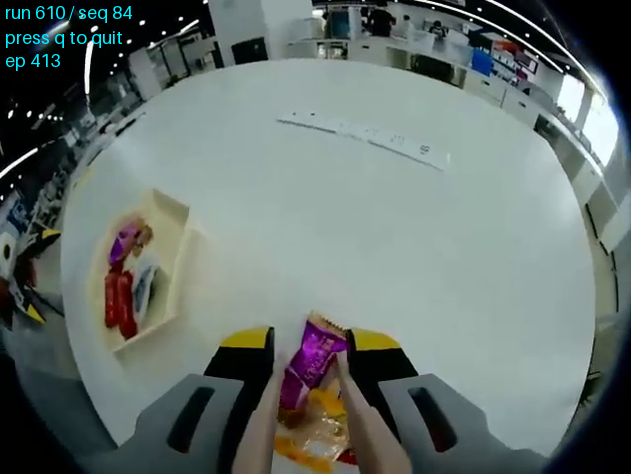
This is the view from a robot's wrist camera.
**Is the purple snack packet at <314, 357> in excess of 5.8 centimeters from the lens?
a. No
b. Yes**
b.

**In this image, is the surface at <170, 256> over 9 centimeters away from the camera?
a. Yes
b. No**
a.

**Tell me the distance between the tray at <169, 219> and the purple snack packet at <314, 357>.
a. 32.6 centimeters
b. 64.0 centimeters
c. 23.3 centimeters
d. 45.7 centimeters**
c.

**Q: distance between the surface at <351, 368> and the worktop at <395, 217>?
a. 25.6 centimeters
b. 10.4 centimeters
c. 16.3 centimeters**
c.

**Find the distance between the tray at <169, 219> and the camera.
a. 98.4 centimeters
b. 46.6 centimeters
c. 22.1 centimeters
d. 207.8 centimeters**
c.

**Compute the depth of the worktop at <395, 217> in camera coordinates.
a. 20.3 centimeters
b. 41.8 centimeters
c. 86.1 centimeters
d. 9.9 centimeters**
a.

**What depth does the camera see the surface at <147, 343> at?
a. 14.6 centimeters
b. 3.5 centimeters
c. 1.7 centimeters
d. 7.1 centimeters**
a.

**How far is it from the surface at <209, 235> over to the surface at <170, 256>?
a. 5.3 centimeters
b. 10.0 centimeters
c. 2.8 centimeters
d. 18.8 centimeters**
a.

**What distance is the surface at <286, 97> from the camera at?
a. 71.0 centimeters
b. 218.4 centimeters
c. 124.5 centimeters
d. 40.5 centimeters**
d.

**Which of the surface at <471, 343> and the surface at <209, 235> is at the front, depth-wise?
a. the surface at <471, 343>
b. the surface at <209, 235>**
a.

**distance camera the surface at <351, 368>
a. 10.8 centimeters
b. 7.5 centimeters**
b.

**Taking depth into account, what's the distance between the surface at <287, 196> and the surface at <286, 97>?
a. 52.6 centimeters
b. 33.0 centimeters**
b.

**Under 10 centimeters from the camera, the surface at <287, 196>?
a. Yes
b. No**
b.

